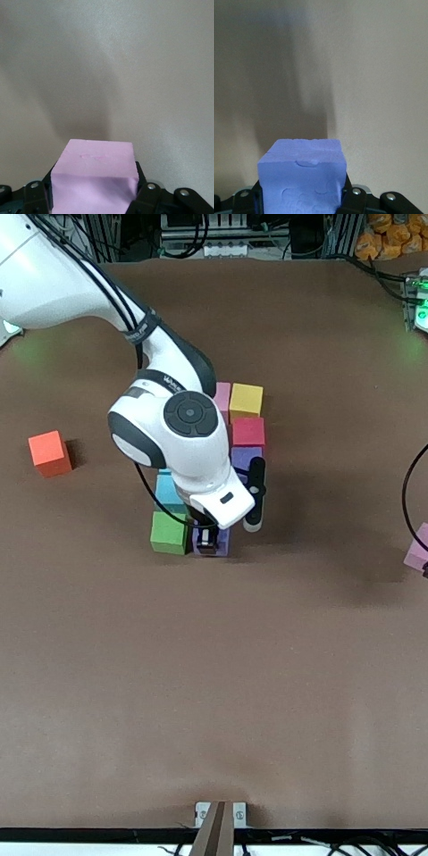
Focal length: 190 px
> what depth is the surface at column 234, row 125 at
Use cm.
19.5 centimetres
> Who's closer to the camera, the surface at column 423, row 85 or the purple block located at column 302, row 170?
The purple block located at column 302, row 170
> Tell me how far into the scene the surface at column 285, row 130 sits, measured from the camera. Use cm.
20.1 centimetres
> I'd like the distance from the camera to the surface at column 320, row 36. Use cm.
19.9 centimetres
